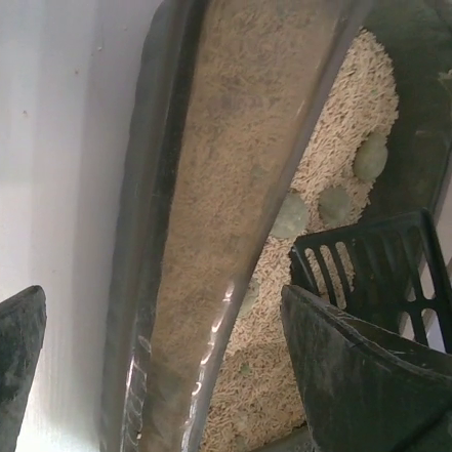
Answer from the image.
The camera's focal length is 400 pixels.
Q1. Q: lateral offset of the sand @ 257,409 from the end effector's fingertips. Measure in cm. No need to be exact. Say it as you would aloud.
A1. Eight centimetres right

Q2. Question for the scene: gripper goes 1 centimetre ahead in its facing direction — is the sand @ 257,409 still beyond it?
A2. Yes

